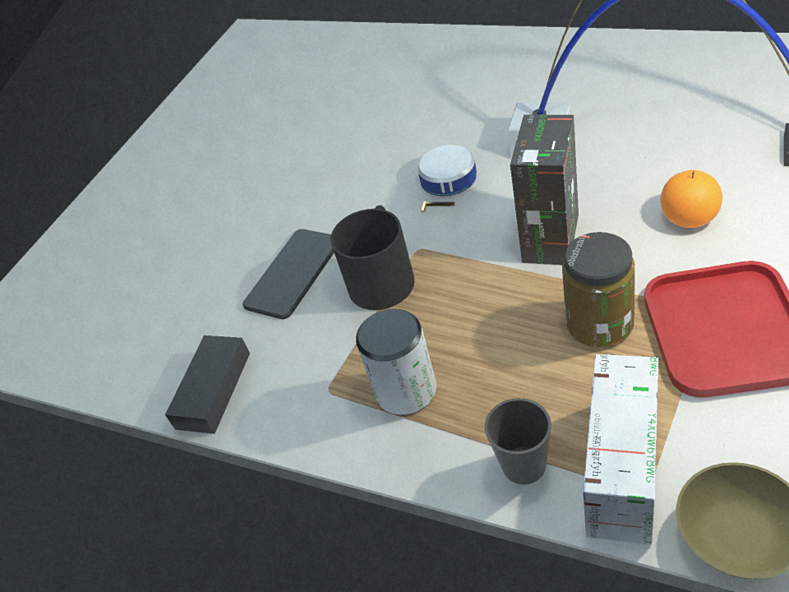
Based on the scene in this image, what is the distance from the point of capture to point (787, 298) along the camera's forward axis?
950mm

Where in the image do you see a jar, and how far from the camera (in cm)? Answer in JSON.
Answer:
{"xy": [599, 289], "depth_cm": 89.8}

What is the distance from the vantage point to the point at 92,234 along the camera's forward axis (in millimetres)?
1321

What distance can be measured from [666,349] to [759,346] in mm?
103

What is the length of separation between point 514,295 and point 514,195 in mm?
131

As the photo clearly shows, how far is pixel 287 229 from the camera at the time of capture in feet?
4.050

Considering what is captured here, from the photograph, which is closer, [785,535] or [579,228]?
[785,535]

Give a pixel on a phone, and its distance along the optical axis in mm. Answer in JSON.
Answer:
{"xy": [290, 275], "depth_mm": 1154}

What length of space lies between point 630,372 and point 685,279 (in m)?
0.232

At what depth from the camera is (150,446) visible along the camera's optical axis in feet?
7.154

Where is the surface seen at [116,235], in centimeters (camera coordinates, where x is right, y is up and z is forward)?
(-43.9, 9.5, 130.8)

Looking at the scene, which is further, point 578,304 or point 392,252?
point 392,252

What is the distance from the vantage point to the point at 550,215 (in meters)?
1.017

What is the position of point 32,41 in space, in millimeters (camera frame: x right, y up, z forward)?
(-1735, 1219, 3972)

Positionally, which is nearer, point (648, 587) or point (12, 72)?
point (648, 587)

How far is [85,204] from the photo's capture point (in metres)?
1.383

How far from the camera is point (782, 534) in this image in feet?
2.551

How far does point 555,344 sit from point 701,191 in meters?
0.267

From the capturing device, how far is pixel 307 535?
1.912 meters
